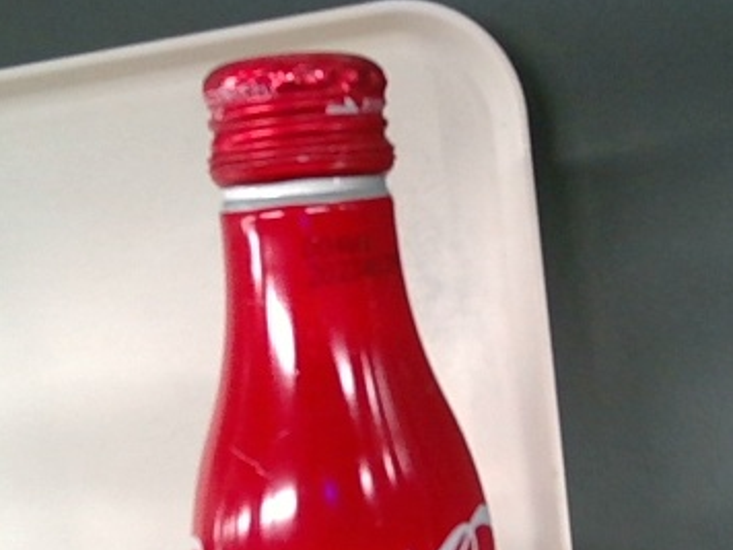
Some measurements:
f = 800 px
Estimate how far from the lens the bottle near 334,503 is. A rough figure will do. Answer in a sentence.
The range from the camera to the bottle near 334,503 is 105 mm.
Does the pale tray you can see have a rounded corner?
Yes, it does.
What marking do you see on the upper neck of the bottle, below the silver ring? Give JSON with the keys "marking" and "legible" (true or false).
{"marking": "faint dark printed characters in two lines", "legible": false}
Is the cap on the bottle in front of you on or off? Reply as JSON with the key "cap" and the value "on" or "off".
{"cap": "on"}
